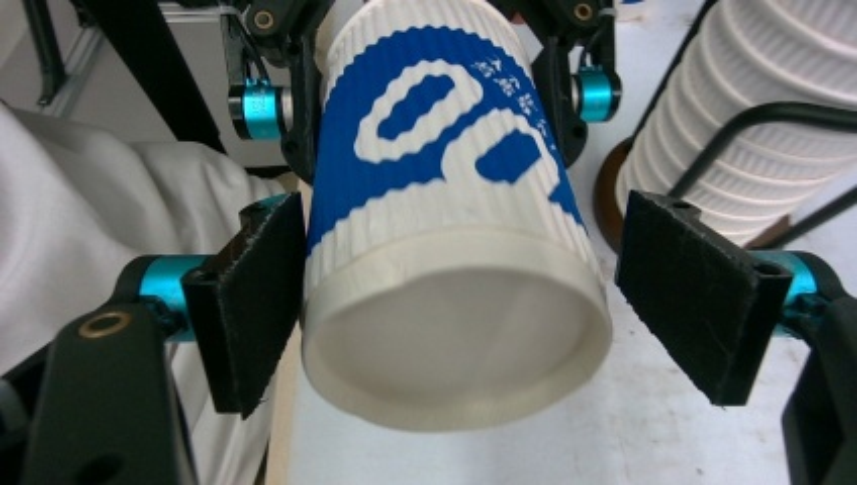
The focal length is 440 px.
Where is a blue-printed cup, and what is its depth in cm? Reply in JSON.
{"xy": [504, 261], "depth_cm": 8.0}
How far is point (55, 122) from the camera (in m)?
0.34
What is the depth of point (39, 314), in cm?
21.4
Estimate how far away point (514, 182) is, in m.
0.09
